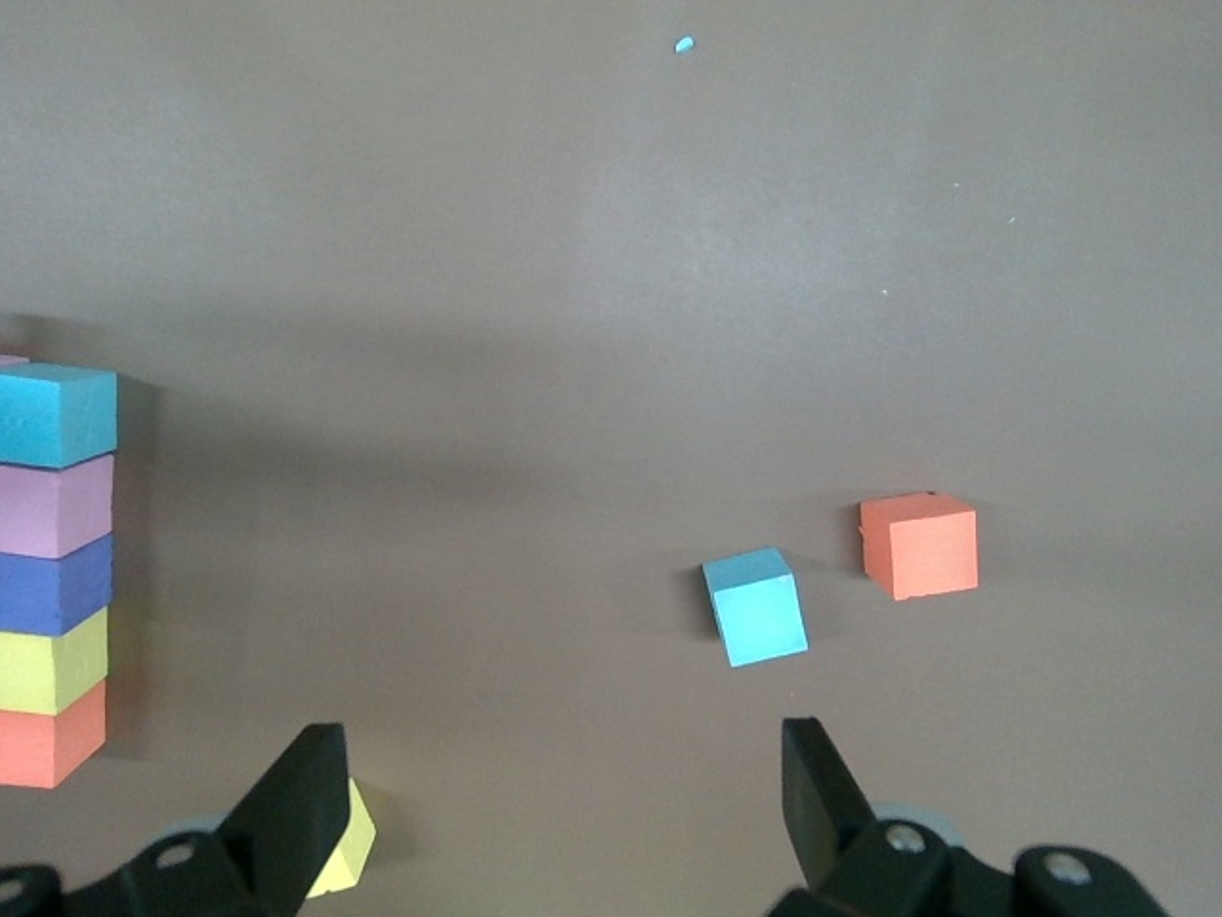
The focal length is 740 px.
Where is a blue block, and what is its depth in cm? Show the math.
Location: (753, 591)
Edge pixels: (743, 554), (769, 657)
Apparent span = √((769 − 743)² + (657 − 554)²) = 106 px
Physical span ≈ 8.0 cm
Depth = focal length × physical span / apparent span = 740 × 8.0 / 106 = 55.8 cm
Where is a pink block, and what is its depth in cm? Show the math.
Location: (52, 511)
Edge pixels: (57, 470), (57, 558)
Apparent span = 558 − 470 = 88 px
Physical span ≈ 6.3 cm
Depth = focal length × physical span / apparent span = 740 × 6.3 / 88 = 53.0 cm
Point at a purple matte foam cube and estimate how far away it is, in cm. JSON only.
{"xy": [48, 597], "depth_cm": 51.4}
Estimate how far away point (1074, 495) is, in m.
0.58
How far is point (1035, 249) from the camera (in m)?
0.54
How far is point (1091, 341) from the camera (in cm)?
55.1
